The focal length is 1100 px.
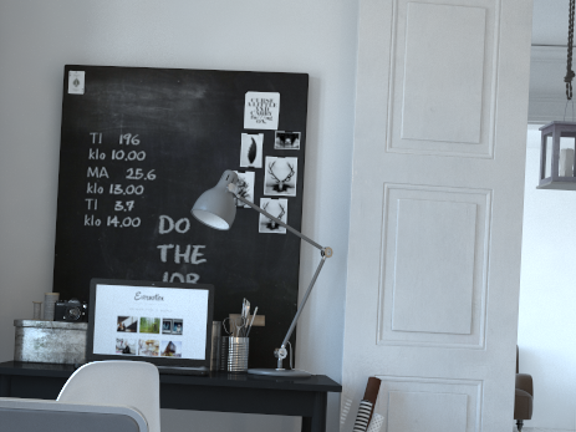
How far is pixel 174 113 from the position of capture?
4.29 m

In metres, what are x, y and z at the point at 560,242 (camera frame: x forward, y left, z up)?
(11.48, -2.72, -0.28)

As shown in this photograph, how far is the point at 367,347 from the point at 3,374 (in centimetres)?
138

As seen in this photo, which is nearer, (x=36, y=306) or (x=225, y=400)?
(x=225, y=400)

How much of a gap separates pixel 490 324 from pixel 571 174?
1.79 metres

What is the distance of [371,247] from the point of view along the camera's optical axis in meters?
4.17

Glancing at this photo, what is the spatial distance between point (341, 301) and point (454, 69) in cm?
97

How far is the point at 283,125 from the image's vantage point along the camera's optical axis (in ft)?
14.1

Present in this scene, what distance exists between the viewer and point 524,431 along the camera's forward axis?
10805mm

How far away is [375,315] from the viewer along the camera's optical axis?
4.15 metres

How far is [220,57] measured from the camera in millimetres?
4375

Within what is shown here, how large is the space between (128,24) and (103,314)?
1.21 metres

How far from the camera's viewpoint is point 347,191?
435 centimetres

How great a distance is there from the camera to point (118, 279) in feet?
12.8

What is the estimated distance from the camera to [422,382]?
4.17 meters

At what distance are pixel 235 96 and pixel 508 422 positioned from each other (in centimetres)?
161

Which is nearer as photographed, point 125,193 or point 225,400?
point 225,400

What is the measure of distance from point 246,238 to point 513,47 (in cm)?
123

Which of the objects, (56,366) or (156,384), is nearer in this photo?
(156,384)

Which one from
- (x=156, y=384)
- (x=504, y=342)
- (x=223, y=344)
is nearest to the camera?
(x=156, y=384)

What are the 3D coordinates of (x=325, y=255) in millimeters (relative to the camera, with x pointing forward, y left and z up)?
(4136, -136, -149)

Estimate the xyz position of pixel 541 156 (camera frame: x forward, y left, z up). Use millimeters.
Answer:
(5956, -1306, 302)

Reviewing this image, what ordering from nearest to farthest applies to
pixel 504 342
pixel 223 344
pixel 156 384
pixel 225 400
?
pixel 156 384 < pixel 225 400 < pixel 223 344 < pixel 504 342
